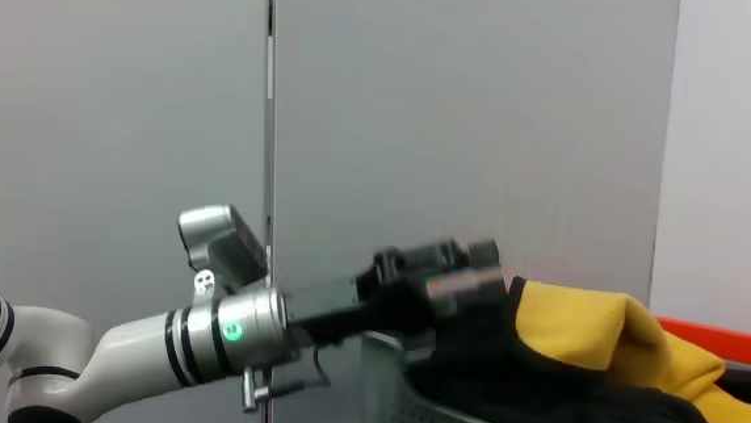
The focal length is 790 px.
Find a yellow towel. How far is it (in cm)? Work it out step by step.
Pixel: (588, 330)
Endpoints: (519, 297), (715, 381)
Size in the image = √((715 - 519)² + (381 - 297)²) = 213 px
Actual size ≈ 14.9 cm
Depth = focal length · actual size / size in the image = 790 · 14.9 / 213 = 55.3 cm
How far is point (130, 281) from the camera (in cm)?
72.0
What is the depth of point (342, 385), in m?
0.788
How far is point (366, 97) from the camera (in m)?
0.743
